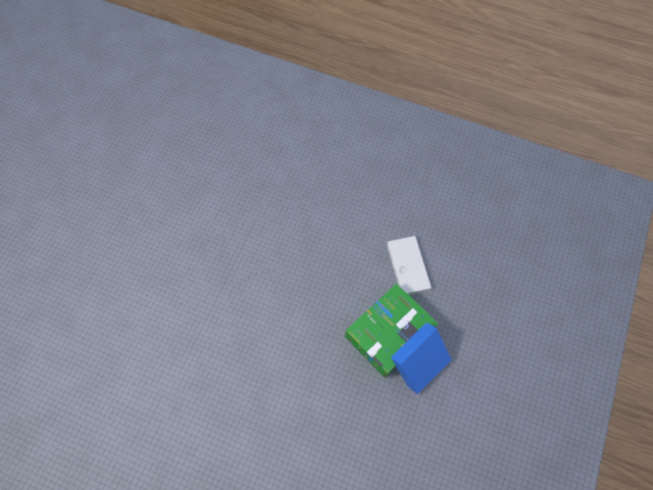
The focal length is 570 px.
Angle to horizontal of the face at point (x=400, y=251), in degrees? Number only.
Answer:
0
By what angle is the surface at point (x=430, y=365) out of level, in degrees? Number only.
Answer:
53
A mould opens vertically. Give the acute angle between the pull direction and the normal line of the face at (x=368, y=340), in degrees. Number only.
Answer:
0
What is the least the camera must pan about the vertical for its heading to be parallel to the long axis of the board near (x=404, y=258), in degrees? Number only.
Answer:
13
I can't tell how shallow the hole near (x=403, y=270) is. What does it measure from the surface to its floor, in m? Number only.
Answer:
0.006
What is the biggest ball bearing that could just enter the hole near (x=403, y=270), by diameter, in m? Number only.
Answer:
0.017
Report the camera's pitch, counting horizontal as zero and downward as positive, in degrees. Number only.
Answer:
67
